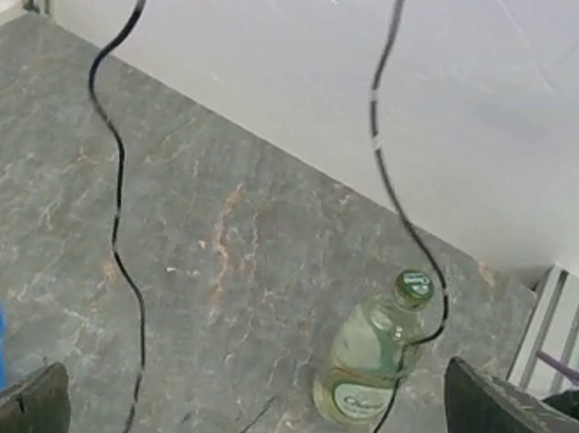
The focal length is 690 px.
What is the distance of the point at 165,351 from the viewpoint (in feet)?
1.905

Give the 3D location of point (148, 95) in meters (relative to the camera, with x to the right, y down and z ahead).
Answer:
(-0.166, -0.140, 0.818)

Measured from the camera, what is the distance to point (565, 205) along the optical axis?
29.04 inches

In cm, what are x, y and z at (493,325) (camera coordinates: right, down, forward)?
(20.8, 11.2, 70.0)

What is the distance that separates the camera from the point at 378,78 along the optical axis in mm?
757

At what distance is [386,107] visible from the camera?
77.2 cm

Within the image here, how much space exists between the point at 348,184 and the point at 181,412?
14.52 inches

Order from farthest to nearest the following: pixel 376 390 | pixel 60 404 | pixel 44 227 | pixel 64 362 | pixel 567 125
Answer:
pixel 567 125 → pixel 44 227 → pixel 64 362 → pixel 376 390 → pixel 60 404

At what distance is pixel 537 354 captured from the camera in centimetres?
68.5

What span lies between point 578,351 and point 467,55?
0.319m

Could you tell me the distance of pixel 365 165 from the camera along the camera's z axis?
823 mm

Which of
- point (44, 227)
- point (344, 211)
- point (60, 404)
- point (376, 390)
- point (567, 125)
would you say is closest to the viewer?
point (60, 404)

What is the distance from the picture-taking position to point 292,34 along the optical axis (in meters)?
0.779

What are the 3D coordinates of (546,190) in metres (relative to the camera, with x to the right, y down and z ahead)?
(0.270, -0.026, 0.739)

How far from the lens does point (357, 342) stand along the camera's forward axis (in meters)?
0.512

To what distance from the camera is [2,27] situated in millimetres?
841

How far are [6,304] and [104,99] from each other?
0.305 metres

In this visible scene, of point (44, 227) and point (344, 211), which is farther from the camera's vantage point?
point (344, 211)

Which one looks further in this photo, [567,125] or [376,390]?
[567,125]

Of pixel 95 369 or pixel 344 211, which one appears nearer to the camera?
pixel 95 369

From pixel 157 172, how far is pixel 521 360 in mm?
419

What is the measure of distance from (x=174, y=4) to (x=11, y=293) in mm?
413

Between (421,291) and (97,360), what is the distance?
0.274 meters
